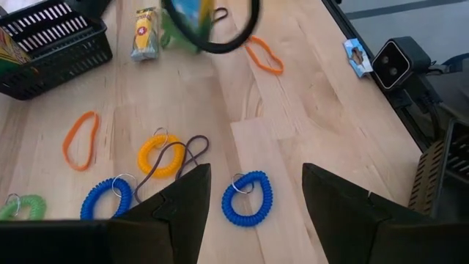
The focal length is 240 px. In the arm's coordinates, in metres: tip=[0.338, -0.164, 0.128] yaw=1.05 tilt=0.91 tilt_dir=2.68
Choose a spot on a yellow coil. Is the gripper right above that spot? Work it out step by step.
Yellow coil: pixel (155, 142)
Spot straight below the gripper: (258, 230)
Gap right in the picture ≈ -0.114 m
Gap up in the picture ≈ 0.094 m
Picture right, in the arm's axes = (cos(yaw), sin(yaw)) = (cos(1.05), sin(1.05)) = (0.498, 0.867)
Picture up, in the arm's axes = (-sin(yaw), cos(yaw)) = (-0.867, 0.498)
Move = gap right · picture right + gap up · picture up = -0.114 · (0.498, 0.867) + 0.094 · (-0.867, 0.498) = (-0.138, -0.052) m
Goal = tip + move = (0.338, -0.164) + (-0.138, -0.052) = (0.200, -0.216) m
Length of the move = √((-0.138)² + (-0.052)²) = 0.147 m
Lined up (within 0.02 m)? 0.147 ≥ 0.02, so no
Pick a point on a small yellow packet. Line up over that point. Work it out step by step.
Small yellow packet: pixel (145, 50)
Spot straight below the gripper: (258, 230)
Gap right in the picture ≈ -0.141 m
Gap up in the picture ≈ 0.221 m
Picture right, in the arm's axes = (cos(yaw), sin(yaw)) = (cos(1.05), sin(1.05)) = (0.498, 0.867)
Picture up, in the arm's axes = (-sin(yaw), cos(yaw)) = (-0.867, 0.498)
Move = gap right · picture right + gap up · picture up = -0.141 · (0.498, 0.867) + 0.221 · (-0.867, 0.498) = (-0.262, -0.012) m
Goal = tip + move = (0.338, -0.164) + (-0.262, -0.012) = (0.076, -0.176) m
Length of the move = √((-0.262)² + (-0.012)²) = 0.262 m
Lined up already (within 0.02 m)? 0.262 ≥ 0.02, so no
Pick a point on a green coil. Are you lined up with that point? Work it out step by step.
Green coil: pixel (31, 201)
Spot straight below the gripper: (258, 230)
Gap right in the picture ≈ -0.235 m
Gap up in the picture ≈ 0.028 m
Picture right, in the arm's axes = (cos(yaw), sin(yaw)) = (cos(1.05), sin(1.05)) = (0.498, 0.867)
Picture up, in the arm's axes = (-sin(yaw), cos(yaw)) = (-0.867, 0.498)
Move = gap right · picture right + gap up · picture up = -0.235 · (0.498, 0.867) + 0.028 · (-0.867, 0.498) = (-0.141, -0.190) m
Goal = tip + move = (0.338, -0.164) + (-0.141, -0.190) = (0.197, -0.354) m
Length of the move = √((-0.141)² + (-0.190)²) = 0.237 m
Lined up (within 0.02 m)? 0.237 ≥ 0.02, so no
